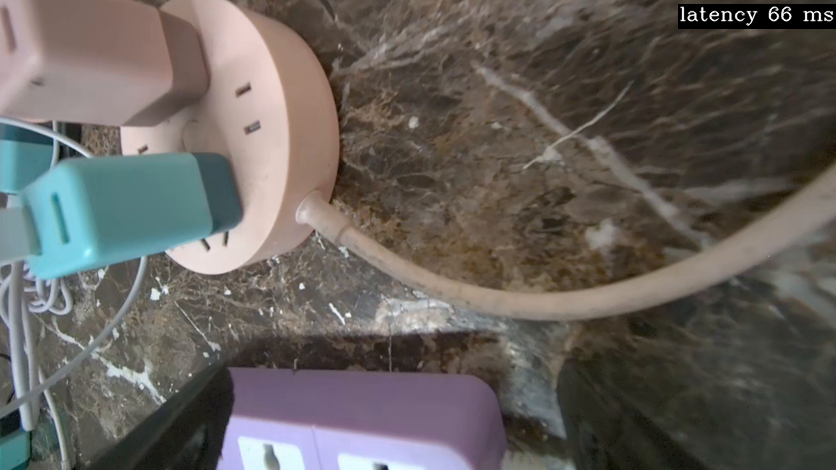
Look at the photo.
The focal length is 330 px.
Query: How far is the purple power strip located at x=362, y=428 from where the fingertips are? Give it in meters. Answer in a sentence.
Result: The fingertips are 0.028 meters from the purple power strip located at x=362, y=428.
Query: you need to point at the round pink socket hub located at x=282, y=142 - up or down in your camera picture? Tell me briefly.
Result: Needs to go up.
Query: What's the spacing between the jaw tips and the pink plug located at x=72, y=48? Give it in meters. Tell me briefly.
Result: About 0.118 meters from the pink plug located at x=72, y=48.
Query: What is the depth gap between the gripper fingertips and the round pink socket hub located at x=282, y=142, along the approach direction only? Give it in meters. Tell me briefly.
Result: Still 0.042 meters.
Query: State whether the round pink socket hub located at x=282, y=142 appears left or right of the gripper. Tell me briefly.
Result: Left, no doubt.
